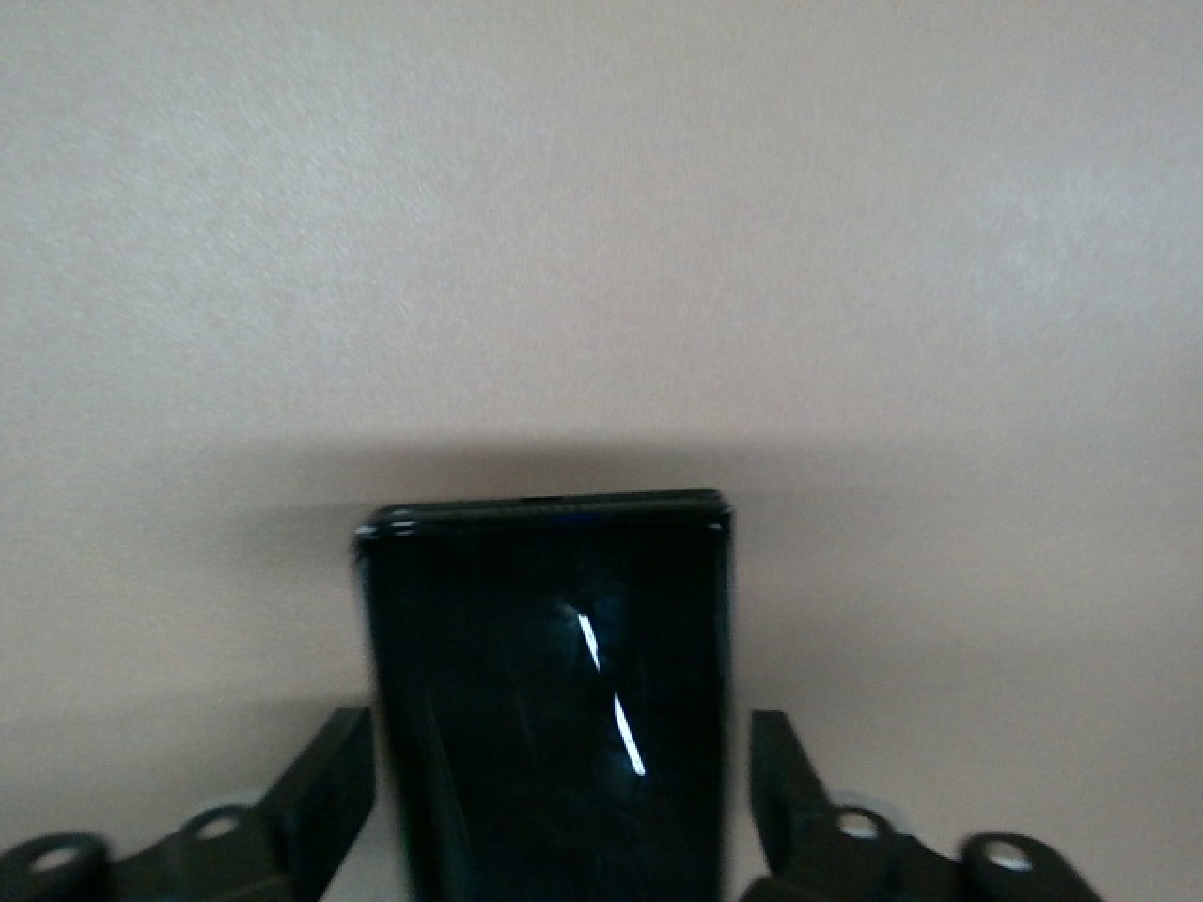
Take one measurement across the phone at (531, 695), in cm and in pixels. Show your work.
Physical size ≈ 6.4 cm
Opposite edges: (380, 695), (728, 695)
Apparent size = 728 - 380 = 348 px
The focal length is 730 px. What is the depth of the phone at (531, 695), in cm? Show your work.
Distance = focal length · physical size / apparent size = 730 · 6.4 / 348 = 13.4 cm
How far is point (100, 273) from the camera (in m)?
0.155
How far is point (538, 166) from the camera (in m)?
0.169
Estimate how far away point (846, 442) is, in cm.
19.5
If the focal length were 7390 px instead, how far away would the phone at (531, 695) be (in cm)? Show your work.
Distance = focal length · physical size / apparent size = 7390 · 6.4 / 348 = 135.9 cm
